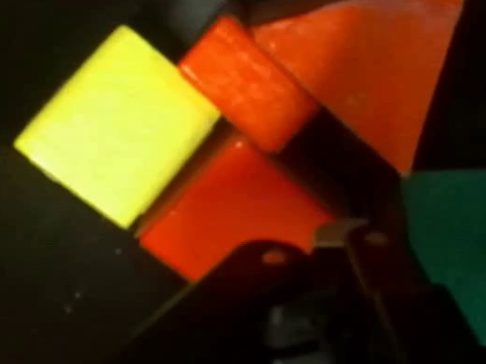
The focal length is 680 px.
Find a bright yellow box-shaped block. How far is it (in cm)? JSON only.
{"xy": [123, 124], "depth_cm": 14.4}
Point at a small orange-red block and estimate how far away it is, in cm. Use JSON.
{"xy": [255, 93], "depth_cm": 14.1}
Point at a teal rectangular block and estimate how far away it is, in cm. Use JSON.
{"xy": [458, 200], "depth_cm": 15.9}
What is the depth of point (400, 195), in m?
0.149
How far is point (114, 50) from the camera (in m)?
0.140
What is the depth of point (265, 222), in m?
0.153
